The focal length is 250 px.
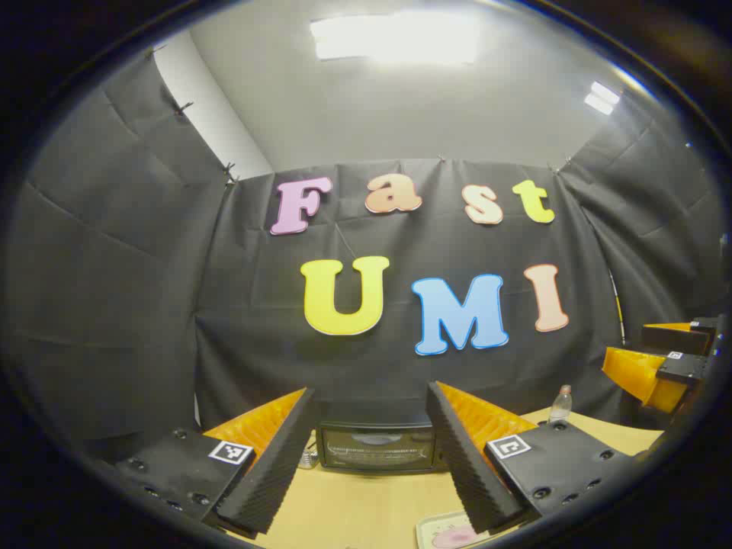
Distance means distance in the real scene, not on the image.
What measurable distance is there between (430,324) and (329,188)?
93.3 centimetres

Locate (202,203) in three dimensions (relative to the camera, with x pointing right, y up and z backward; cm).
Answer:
(-89.2, 44.8, -106.5)

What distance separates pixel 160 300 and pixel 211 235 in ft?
1.718

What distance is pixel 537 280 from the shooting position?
898 millimetres

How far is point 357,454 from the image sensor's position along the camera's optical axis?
1.511ft

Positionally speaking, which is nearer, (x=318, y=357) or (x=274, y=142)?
(x=318, y=357)

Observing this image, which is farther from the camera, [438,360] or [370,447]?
[438,360]

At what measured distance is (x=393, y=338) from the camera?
872mm

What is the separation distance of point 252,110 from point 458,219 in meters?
2.986

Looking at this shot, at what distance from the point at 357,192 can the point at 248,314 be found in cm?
85.3

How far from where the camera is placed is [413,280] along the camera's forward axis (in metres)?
0.956

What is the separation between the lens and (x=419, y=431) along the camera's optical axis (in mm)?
450

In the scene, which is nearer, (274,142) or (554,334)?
(554,334)

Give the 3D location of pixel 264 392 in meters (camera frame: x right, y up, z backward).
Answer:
(-0.409, -0.535, -0.813)

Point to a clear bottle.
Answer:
[560,403]

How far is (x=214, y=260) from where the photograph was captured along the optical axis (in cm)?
102.8

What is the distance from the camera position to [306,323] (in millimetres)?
905

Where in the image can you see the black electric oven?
[375,445]

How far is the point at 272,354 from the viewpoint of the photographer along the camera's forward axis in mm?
866
